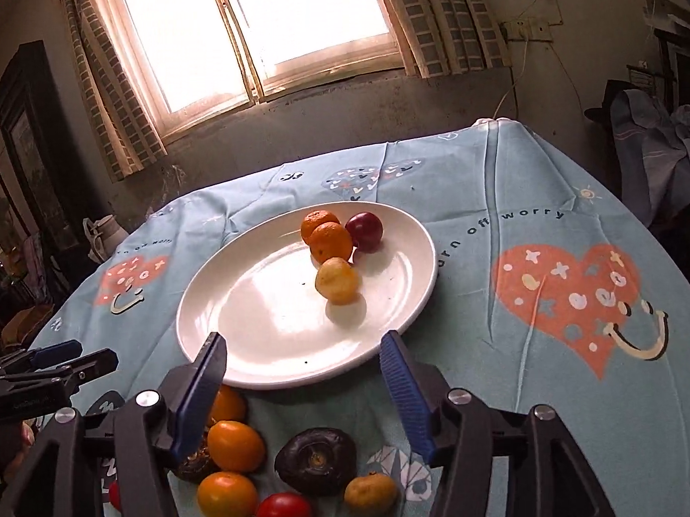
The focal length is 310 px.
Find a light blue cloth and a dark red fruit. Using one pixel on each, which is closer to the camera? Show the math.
Light blue cloth: at (511, 215), depth ≈ 26.9 cm
Dark red fruit: at (364, 227), depth ≈ 30.9 cm
Depths: 26.9 < 30.9
Closer: light blue cloth
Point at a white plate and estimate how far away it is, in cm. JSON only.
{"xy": [255, 292], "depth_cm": 32.8}
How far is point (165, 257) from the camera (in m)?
0.474
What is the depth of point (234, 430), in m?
0.170
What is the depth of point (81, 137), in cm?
125.5
